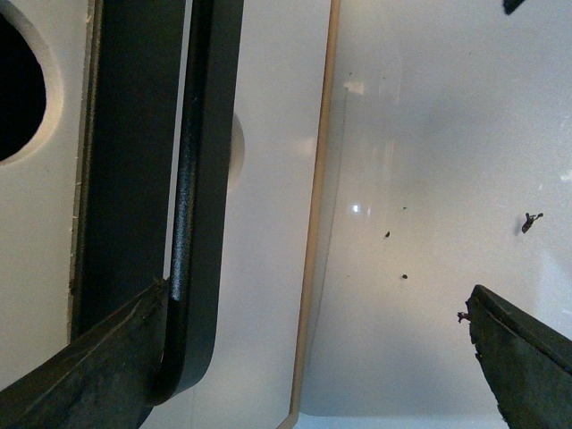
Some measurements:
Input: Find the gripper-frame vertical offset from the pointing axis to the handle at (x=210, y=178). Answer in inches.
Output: You'd move 1.3 inches up.
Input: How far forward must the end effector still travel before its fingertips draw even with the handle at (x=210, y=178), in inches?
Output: Around 0.3 inches forward.
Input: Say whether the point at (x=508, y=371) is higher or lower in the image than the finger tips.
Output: In the image, the point at (x=508, y=371) appears lower than the finger tips.
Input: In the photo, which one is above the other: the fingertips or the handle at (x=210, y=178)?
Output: In the photo, the handle at (x=210, y=178) is above the fingertips.
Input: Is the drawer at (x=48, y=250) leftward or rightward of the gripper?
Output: Looks like left.
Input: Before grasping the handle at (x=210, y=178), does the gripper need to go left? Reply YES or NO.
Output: YES
